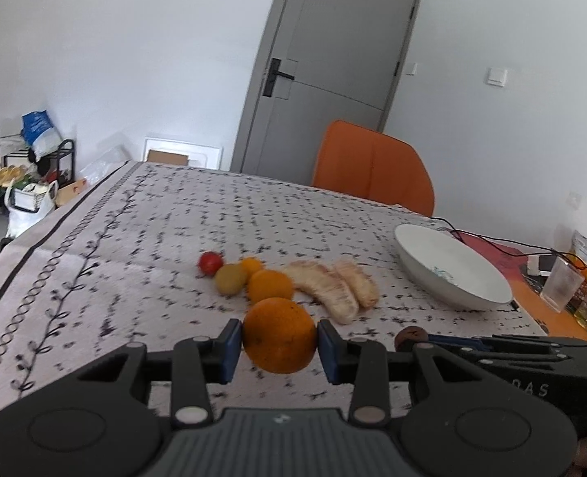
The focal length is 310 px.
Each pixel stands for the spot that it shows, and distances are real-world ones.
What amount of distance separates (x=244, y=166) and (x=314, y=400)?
5.616 ft

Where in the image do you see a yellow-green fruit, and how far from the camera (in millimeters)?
(230, 279), 251 millimeters

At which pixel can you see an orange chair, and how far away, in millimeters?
[374,169], 956 millimeters

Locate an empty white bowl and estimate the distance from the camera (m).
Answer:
[448,267], 0.439 m

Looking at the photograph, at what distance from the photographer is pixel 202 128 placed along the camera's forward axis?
162.0 centimetres

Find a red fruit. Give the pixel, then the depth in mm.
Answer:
(210, 262), 264 mm

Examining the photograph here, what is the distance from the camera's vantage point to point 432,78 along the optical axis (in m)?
1.38

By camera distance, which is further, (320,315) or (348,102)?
(348,102)

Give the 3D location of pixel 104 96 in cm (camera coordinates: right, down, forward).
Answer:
(-108.2, -84.5, 137.6)

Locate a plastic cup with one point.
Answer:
[562,281]

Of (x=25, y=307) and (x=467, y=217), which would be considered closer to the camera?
(x=25, y=307)

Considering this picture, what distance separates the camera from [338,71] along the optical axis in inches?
63.53

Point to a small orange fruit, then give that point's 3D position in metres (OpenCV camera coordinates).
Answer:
(252, 265), at (-0.037, 0.025, 0.276)

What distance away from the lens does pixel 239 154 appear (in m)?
1.73

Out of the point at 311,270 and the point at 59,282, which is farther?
the point at 311,270

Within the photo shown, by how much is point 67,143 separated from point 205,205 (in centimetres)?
165.8

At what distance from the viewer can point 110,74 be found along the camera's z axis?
1.32 meters

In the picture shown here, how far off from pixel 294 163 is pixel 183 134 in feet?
2.28

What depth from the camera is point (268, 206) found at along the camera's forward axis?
1.520ft

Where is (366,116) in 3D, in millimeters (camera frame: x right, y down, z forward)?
(465, -775, 1784)

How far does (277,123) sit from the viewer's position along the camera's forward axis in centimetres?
169.7

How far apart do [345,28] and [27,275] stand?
1914 mm

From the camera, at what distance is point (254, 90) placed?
1575 mm
